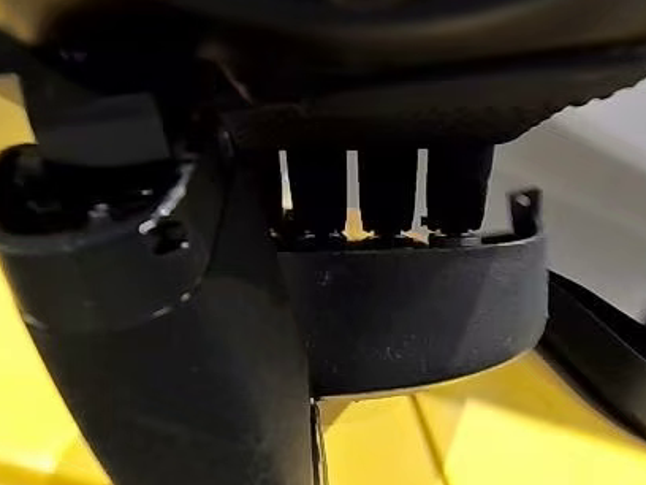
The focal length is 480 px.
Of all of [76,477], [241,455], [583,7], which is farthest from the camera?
[76,477]

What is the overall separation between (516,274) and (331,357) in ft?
0.131

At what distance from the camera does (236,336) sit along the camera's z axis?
6.6 cm

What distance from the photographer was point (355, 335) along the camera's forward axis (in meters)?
0.084

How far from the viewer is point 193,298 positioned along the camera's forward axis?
0.203ft

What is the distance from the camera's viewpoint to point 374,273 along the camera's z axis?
0.274 feet

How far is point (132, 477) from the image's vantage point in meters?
0.068

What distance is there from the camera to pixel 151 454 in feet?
0.219

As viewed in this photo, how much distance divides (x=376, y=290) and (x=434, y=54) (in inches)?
1.62

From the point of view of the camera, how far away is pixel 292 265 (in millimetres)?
82

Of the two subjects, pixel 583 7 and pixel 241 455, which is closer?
pixel 583 7

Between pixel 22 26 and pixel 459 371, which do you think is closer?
pixel 22 26

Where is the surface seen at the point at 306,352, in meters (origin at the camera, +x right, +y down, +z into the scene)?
(-0.003, 0.019, 0.080)

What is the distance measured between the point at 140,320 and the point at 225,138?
0.026 meters

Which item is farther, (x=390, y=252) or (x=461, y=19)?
(x=390, y=252)

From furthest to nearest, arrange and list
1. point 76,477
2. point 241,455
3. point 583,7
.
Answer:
point 76,477, point 241,455, point 583,7

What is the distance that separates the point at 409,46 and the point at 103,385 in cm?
5.6

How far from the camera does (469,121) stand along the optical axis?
6.9 centimetres

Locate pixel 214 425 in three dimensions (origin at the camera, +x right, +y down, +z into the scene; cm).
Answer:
(-1.5, 2.6, 6.6)

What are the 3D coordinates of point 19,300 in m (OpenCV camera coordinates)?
(-0.038, 0.007, 0.060)

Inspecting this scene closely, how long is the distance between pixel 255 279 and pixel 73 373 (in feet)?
0.086

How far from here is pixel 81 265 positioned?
5.7 cm

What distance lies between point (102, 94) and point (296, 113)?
0.023 meters
